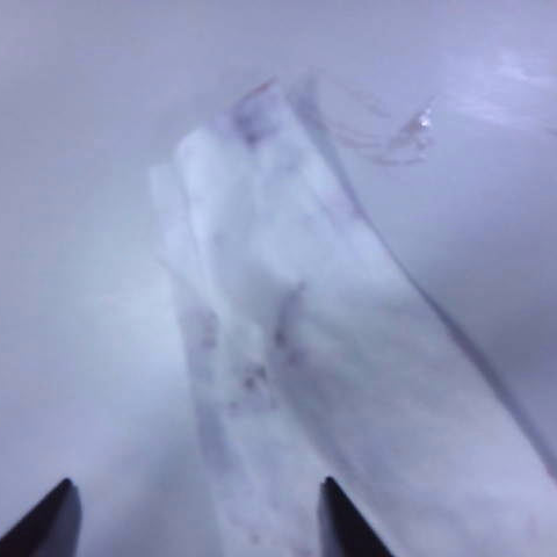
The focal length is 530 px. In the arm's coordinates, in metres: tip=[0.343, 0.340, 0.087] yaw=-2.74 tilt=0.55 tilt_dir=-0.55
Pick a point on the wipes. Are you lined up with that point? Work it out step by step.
Wipes: at (302, 349)
Going straight down, the gripper lands at: (293, 383)
Offset right in the image ≈ 0.002 m
Offset up in the image ≈ 0.011 m
Image right, in the arm's axes = (cos(yaw), sin(yaw)) = (cos(-2.74), sin(-2.74)) = (-0.920, -0.391)
Image up, in the arm's axes = (-sin(yaw), cos(yaw)) = (0.391, -0.920)
Move = offset right × image right + offset up × image up = 0.002 × (-0.920, -0.391) + 0.011 × (0.391, -0.920) = (0.002, -0.011) m
New position = tip + move = (0.343, 0.340) + (0.002, -0.011) = (0.345, 0.329) m
Length of the move = √(0.002² + (-0.011)²) = 0.011 m
Lined up (within 0.02 m)? 0.011 < 0.02, so yes
